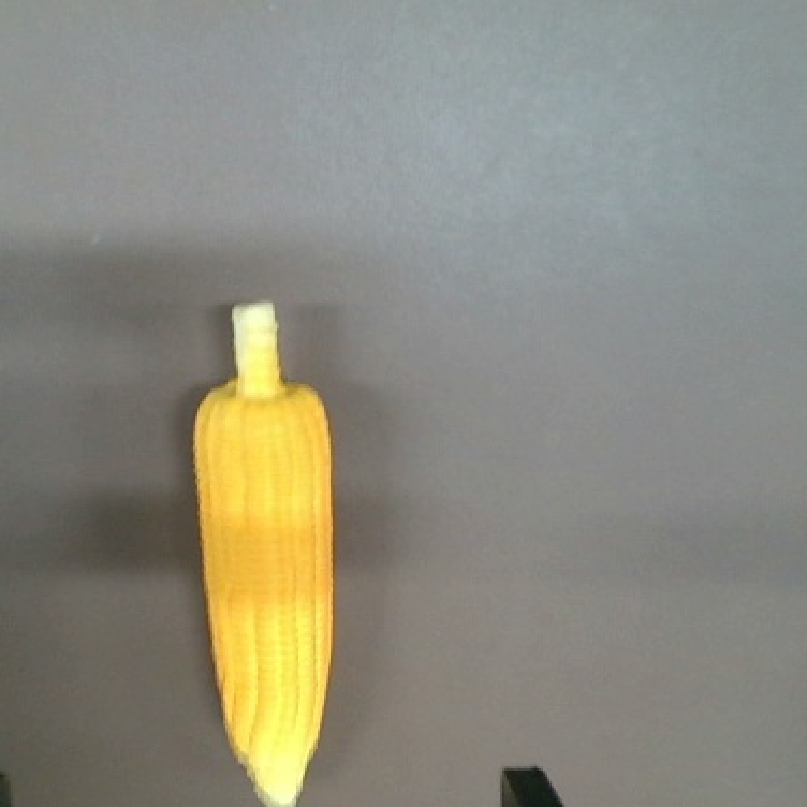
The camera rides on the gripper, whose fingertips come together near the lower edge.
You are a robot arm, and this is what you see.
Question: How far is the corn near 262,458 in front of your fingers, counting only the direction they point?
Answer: 129 mm.

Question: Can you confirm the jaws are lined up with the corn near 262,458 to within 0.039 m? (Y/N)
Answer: N.

